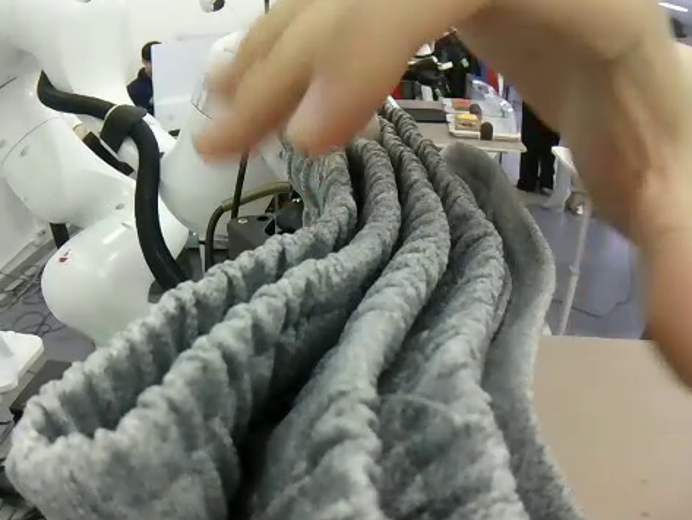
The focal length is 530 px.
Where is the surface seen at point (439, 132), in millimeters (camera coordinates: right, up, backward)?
(403, 553, -2227)

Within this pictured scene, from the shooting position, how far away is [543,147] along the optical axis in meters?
3.798

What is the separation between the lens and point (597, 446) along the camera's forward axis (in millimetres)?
595

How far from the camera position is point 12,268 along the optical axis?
9.510ft

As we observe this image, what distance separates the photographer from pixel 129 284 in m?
0.552

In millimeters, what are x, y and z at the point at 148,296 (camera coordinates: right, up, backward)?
(-224, -39, -574)

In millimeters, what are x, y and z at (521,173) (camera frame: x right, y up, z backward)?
(1445, 729, -4189)

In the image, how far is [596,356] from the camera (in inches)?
30.36

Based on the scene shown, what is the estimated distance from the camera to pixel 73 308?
525 millimetres

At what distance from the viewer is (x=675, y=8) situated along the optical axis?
205.66 inches

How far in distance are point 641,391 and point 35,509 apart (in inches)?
35.42

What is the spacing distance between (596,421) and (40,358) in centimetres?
94.2

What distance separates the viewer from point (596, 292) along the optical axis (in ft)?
9.161

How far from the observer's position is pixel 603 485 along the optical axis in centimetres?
53.4

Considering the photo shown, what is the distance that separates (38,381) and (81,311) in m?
0.385
